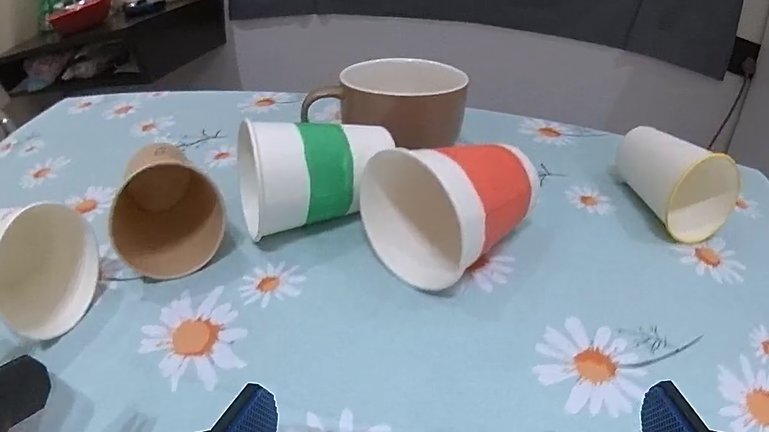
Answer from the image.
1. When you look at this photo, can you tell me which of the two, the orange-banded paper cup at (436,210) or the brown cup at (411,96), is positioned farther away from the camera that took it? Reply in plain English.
For the orange-banded paper cup at (436,210) versus the brown cup at (411,96), the deeper object is the brown cup.
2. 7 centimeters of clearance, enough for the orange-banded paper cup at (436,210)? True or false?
False
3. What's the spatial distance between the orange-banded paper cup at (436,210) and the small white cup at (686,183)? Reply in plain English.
From the orange-banded paper cup at (436,210) to the small white cup at (686,183) it is 18.6 centimeters.
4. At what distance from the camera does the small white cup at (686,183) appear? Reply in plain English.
The small white cup at (686,183) lies at roughly 29.1 centimeters from the camera.
